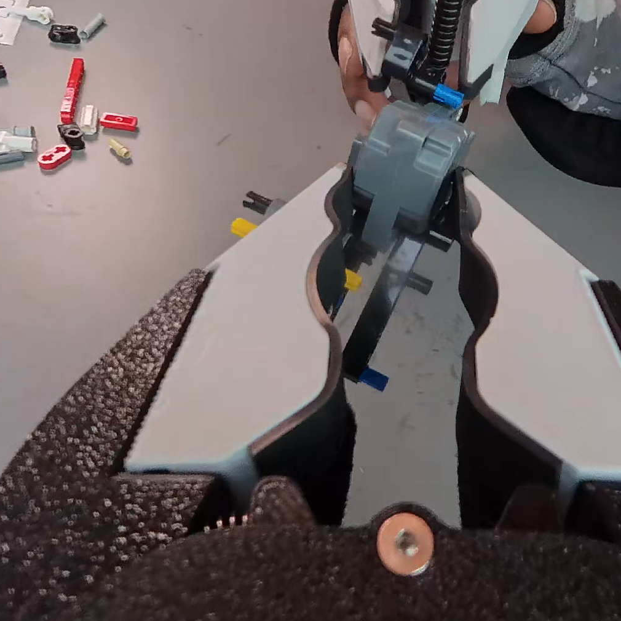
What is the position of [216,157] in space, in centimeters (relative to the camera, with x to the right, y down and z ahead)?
(-4.8, -8.6, 27.4)

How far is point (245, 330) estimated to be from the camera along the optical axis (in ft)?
0.287

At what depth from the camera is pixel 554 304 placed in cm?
8.2

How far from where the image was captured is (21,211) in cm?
23.8

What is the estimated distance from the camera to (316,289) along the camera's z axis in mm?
94

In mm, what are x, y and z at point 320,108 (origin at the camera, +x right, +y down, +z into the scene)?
(8, -135, 314)

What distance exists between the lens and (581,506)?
6.3 centimetres

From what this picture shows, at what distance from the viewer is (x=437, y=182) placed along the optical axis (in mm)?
121

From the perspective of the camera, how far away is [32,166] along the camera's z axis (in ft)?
0.829

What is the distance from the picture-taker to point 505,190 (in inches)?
11.67

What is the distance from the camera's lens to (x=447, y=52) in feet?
0.411
